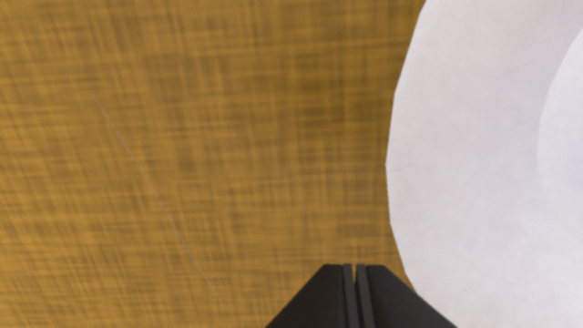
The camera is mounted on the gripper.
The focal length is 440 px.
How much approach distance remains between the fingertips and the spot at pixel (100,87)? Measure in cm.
Around 4cm

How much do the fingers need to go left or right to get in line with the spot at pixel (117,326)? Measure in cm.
8cm left

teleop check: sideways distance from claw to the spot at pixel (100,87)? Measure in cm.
6cm left

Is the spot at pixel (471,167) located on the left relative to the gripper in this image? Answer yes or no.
No

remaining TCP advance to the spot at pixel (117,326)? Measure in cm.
Around 4cm

